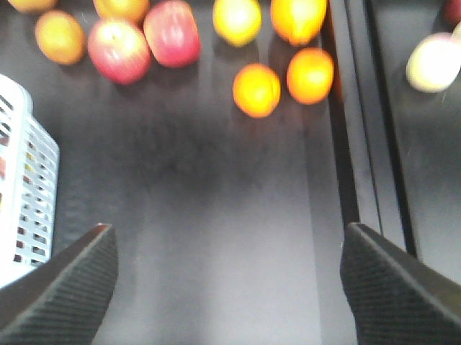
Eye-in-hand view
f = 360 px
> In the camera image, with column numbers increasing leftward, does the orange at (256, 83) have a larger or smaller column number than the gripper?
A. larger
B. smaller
B
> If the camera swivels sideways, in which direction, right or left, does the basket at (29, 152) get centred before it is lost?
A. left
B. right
A
